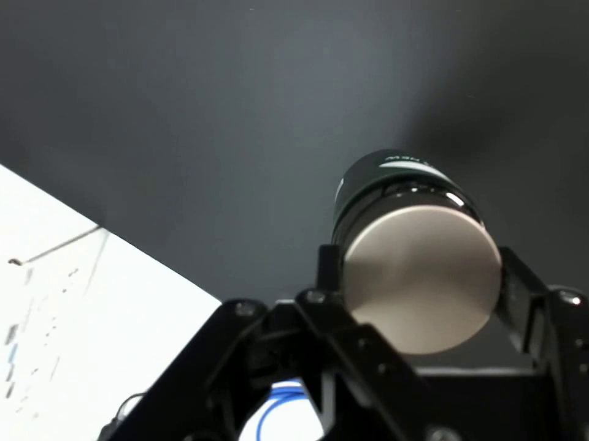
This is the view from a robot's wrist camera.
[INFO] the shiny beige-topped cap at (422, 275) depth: 15 cm
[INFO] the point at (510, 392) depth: 9 cm
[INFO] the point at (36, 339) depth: 47 cm
